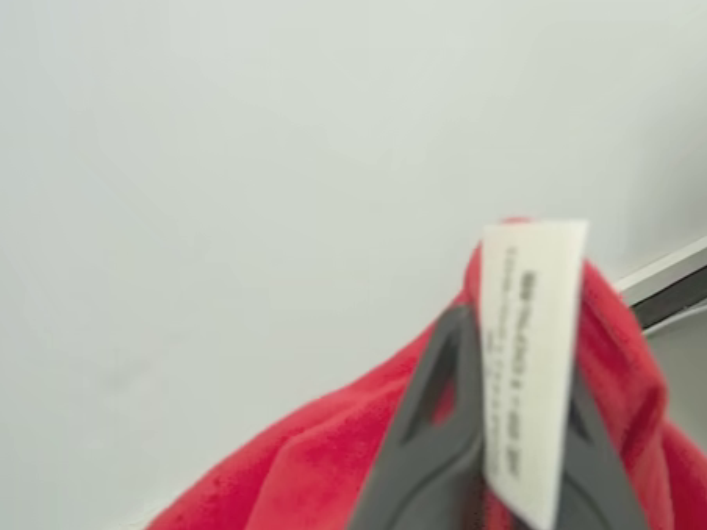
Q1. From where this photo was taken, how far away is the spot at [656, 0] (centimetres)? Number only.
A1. 52.0

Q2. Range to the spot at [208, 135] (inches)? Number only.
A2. 18.0

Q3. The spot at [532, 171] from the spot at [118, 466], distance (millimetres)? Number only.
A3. 356

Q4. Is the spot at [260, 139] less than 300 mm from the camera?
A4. No.

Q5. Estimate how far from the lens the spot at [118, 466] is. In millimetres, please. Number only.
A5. 539

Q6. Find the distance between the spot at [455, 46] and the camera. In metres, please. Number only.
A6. 0.483

